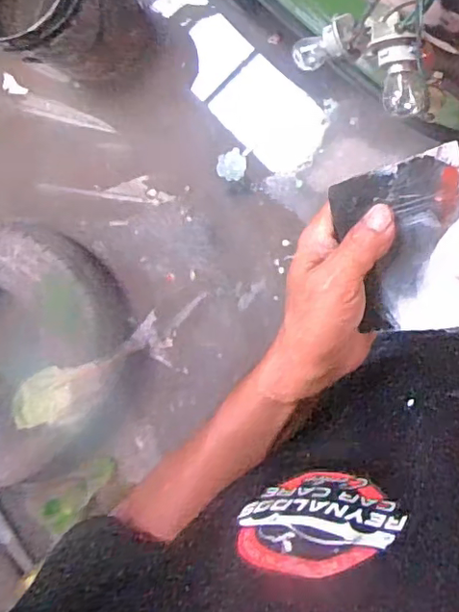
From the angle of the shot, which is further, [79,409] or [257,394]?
[79,409]

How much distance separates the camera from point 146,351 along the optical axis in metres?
1.471

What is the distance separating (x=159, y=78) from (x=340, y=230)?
1.765 m

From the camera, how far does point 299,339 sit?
34.9cm

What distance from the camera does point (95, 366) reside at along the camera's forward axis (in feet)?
4.647

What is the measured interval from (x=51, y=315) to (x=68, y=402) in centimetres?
21.8

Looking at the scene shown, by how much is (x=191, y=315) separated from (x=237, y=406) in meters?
1.104

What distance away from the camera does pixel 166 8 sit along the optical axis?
5.300 feet

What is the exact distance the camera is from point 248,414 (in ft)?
1.275

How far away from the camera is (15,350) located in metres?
1.538

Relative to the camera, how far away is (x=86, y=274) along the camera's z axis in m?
1.463

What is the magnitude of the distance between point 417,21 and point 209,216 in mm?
1245

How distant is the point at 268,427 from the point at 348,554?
128 mm

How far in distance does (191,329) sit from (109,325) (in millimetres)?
203

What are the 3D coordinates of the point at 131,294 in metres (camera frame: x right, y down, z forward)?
(-0.233, -0.057, 1.538)

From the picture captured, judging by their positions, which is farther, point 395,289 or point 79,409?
point 79,409

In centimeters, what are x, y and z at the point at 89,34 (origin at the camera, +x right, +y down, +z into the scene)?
(-35.4, -69.9, 135.7)

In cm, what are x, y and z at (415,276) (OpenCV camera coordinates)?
(12.3, -2.0, 34.5)

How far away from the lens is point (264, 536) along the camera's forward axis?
0.965 feet

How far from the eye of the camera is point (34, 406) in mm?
1411
